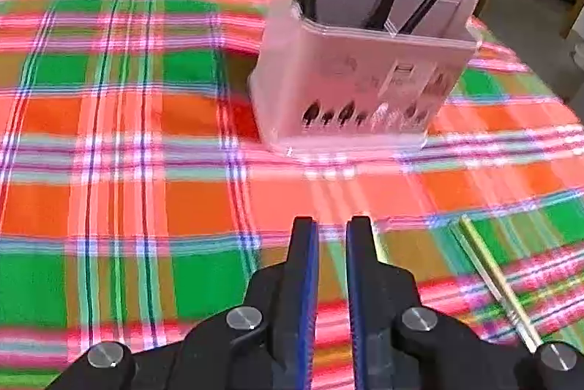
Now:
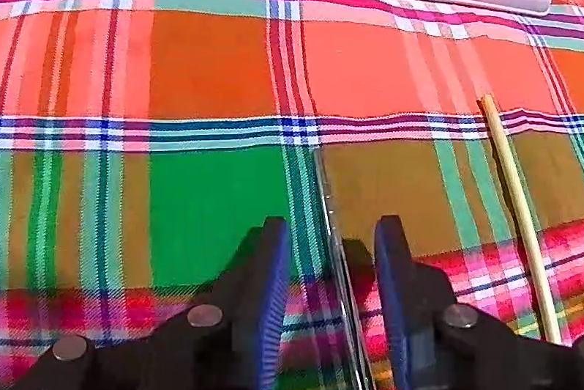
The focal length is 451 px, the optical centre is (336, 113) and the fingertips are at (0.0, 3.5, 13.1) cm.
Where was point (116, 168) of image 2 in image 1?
[154, 265]
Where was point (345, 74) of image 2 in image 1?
[274, 209]
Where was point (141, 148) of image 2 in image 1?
[166, 255]
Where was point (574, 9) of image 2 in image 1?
[448, 136]
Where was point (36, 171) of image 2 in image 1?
[111, 267]
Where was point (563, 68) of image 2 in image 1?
[430, 184]
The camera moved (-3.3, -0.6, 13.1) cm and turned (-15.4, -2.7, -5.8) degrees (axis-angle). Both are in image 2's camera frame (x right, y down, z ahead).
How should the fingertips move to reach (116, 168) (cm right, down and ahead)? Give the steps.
Match in image 1: (154, 265)
Lens distortion: too large to triangulate
Estimated depth ≈ 12.3 cm
Right of the camera ≈ -6.6 cm
Down from the camera ≈ 1.6 cm
From the fingertips = (right, down, depth) − fingertips = (-6.6, 1.6, 12.3) − (0.0, 3.5, 13.1) = (-6.6, -1.9, -0.8) cm
Between the fingers? no
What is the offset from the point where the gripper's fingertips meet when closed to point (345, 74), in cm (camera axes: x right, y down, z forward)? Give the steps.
Match in image 1: (274, 209)
Lens distortion: small
With the camera's turn undone = (274, 209) rotated by (15.4, 2.7, 5.8) degrees = (293, 81)
Shift in x = 293 − 345 = -52 px
Pixels from centre = 293 − 336 = -43 px
Depth = (focal length × move right − pixels from centre × move ahead) / shift = (451 × (-3.3) − (-43) × 13.1) / (-52) = (-1488.3 − (-563.3)) / (-52) = -925 / (-52) = 17.8 cm
Right of the camera = (x − centre x) × depth / focal length = (345 − 336) × 17.8 / 451 = 0.4 cm
Down from the camera = (y − centre y) × depth / focal length = (74 − 113) × 17.8 / 451 = -1.5 cm
From the fingertips = (right, down, depth) − fingertips = (0.4, -1.5, 17.8) − (0.0, 3.5, 13.1) = (0.4, -5.0, 4.7) cm
Between the fingers? no
